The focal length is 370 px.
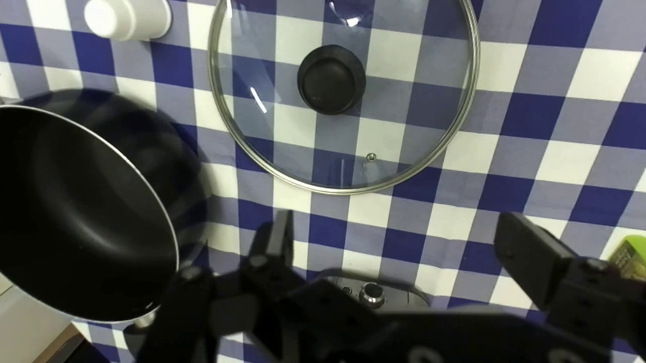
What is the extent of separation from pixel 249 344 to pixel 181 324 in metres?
0.51

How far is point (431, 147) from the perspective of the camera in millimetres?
361

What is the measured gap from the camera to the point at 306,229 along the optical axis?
17.08 inches

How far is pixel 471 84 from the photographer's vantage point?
0.33 meters

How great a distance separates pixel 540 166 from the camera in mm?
351

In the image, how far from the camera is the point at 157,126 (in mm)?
368

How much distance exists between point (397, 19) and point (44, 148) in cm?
41.5

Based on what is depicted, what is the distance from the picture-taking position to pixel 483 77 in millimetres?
327

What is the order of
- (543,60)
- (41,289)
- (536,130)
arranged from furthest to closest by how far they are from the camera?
(41,289), (536,130), (543,60)

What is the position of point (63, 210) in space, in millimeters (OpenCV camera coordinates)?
(-328, 36, 468)

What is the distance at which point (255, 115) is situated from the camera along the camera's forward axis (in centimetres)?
38.3

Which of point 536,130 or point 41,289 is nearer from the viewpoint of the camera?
point 536,130

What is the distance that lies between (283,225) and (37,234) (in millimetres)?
456

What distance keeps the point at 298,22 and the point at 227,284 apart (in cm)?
28.6

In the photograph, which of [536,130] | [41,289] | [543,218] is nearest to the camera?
[536,130]

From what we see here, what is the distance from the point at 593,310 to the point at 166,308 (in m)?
0.10

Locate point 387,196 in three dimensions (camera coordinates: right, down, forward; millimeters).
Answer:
(69, 15, 396)

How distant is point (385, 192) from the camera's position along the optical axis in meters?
0.40

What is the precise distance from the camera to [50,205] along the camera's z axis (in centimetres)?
46.0

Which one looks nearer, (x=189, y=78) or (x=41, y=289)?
(x=189, y=78)

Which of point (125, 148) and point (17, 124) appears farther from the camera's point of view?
point (17, 124)

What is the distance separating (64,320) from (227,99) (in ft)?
4.16

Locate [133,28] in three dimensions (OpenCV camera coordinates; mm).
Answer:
(-163, -133, 319)
